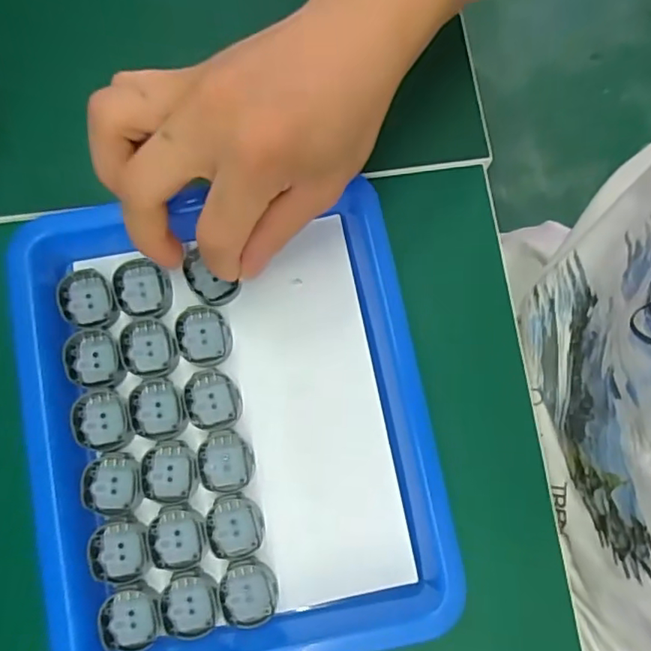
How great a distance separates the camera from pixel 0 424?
0.279 metres

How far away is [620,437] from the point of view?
0.284m

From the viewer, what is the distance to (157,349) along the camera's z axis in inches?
10.47

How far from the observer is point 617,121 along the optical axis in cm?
119.3

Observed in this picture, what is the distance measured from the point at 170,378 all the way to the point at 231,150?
0.111m

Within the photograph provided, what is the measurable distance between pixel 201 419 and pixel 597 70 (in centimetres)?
119.1

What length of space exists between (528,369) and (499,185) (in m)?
0.845

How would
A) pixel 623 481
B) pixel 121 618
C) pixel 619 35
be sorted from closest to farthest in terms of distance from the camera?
pixel 121 618 < pixel 623 481 < pixel 619 35

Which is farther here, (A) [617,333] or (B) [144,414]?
(A) [617,333]

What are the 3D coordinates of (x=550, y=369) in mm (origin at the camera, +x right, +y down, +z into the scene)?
(136, 27, 338)

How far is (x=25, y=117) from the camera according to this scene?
0.692 meters

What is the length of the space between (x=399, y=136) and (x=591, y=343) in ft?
0.506

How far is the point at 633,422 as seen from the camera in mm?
276

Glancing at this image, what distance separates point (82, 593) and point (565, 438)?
26.6cm

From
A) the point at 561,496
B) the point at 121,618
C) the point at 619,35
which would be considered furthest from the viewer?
the point at 619,35

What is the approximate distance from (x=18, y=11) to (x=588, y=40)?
38.69 inches

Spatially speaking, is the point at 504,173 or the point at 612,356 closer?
the point at 612,356

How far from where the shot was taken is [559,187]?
1114 millimetres

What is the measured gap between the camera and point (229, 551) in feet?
0.800

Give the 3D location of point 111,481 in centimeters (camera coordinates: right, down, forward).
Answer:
(-9.8, 7.2, 24.9)

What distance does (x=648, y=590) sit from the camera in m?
0.265

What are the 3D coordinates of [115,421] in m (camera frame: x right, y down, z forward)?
(-0.098, 0.045, 0.256)
